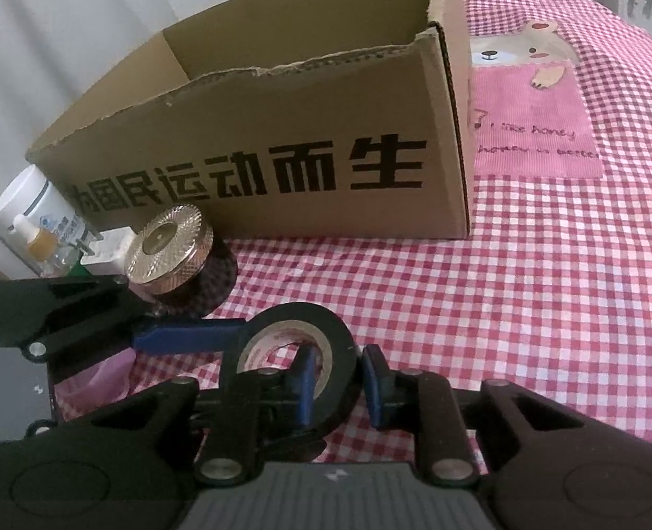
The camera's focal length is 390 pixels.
What's the straight distance from pixel 306,37 over to pixel 139,440?
A. 14.9 inches
B. 9.8 inches
C. 6.4 inches

A.

Depth estimate for pixel 307,12, please.
A. 61.2 inches
B. 12.7 inches
C. 21.4 inches
D. 36.2 inches

B.

Need to know the nearer one: pixel 139,440 or pixel 198,39.
A. pixel 198,39
B. pixel 139,440

B.

So how far away from us is pixel 186,70 in this picture?
A. 7.8 inches
B. 15.9 inches

B.

Judging by depth only, is pixel 569,171 nearer to the viewer than pixel 495,319?
A. Yes
B. No

B.

Less than 9 inches from the camera: is that where pixel 306,37 is?
A. No
B. Yes

A.

Tell me the distance between pixel 569,171 and pixel 198,39.
A. 10.1 inches
B. 15.4 inches

B.

